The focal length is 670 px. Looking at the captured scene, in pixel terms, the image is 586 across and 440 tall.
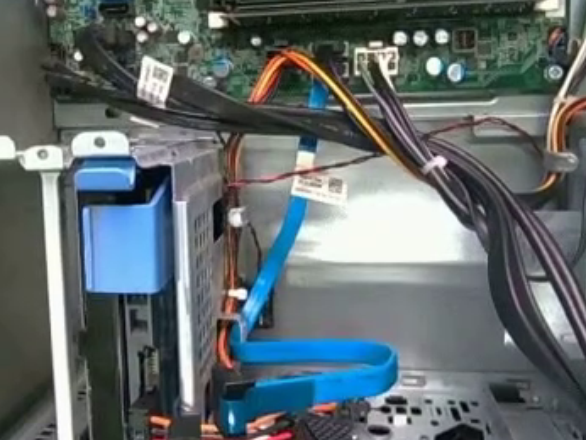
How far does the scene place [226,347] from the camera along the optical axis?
266mm

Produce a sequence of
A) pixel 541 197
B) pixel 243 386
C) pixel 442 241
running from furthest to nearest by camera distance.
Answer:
pixel 442 241 > pixel 541 197 > pixel 243 386

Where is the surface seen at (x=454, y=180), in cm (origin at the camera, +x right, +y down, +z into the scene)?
(6.2, -1.6, 26.8)

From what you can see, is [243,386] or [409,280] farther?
[409,280]

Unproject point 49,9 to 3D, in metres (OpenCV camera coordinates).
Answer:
(-0.118, -0.103, 0.311)

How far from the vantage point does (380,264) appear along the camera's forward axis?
0.351 meters

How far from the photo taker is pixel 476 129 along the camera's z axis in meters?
0.323

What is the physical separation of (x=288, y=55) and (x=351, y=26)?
4.0 cm

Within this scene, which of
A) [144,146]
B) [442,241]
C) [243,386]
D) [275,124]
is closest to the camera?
[243,386]

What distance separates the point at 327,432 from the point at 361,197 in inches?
8.06

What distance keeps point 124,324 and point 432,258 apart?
189 mm

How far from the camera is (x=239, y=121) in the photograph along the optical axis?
0.865 ft

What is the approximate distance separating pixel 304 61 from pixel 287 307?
13.6 centimetres

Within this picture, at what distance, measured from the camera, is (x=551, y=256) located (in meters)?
0.246

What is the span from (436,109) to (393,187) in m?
0.045

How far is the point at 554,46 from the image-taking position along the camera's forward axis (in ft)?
0.979

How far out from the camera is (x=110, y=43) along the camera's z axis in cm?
29.8

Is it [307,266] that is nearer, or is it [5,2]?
[5,2]

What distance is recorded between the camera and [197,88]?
25.5 cm

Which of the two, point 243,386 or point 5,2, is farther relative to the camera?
point 5,2

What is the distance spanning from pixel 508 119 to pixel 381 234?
0.081m

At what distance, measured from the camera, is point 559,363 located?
0.727 ft

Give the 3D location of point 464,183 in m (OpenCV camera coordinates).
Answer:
(0.066, -0.014, 0.269)
